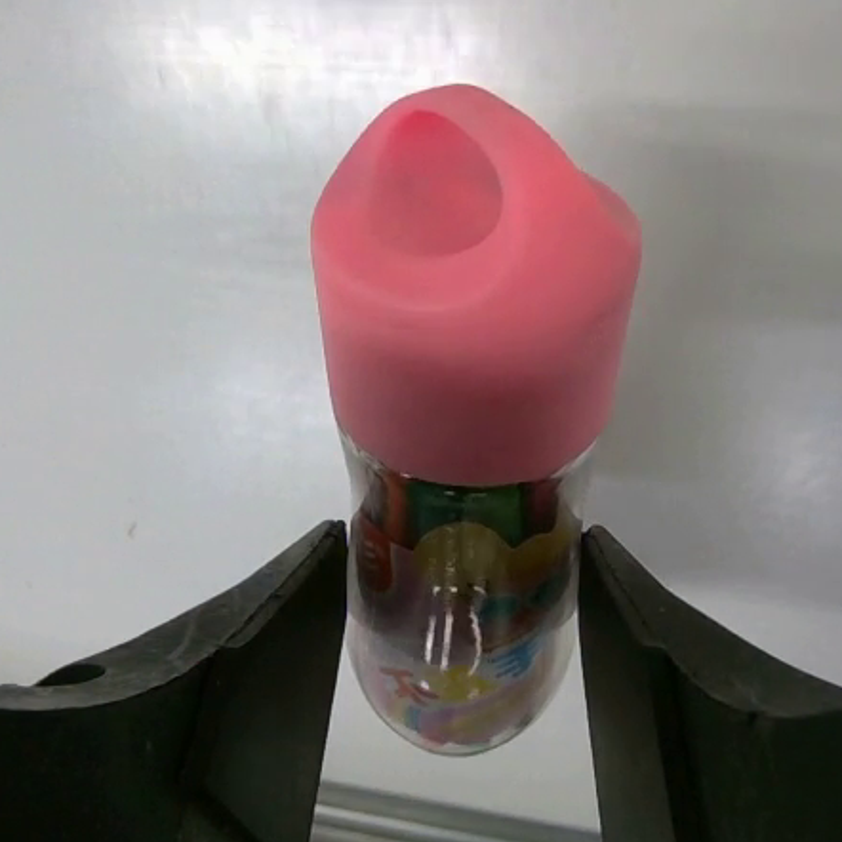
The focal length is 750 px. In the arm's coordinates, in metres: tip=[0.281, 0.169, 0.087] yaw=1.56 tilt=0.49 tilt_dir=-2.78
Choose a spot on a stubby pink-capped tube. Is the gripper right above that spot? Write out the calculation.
Stubby pink-capped tube: pixel (477, 265)
Going straight down, the gripper lands at: (461, 541)
Offset right in the picture ≈ 0.009 m
Offset up in the picture ≈ 0.058 m
Picture right, in the arm's axes = (cos(yaw), sin(yaw)) = (cos(1.56), sin(1.56)) = (0.011, 1.000)
Picture up, in the arm's axes = (-sin(yaw), cos(yaw)) = (-1.000, 0.011)
Move = offset right × picture right + offset up × picture up = 0.009 × (0.011, 1.000) + 0.058 × (-1.000, 0.011) = (-0.058, 0.010) m
Target = tip + move = (0.281, 0.169) + (-0.058, 0.010) = (0.223, 0.179) m
Length of the move = √((-0.058)² + 0.010²) = 0.059 m
Lined up (within 0.02 m)? 0.059 ≥ 0.02, so no
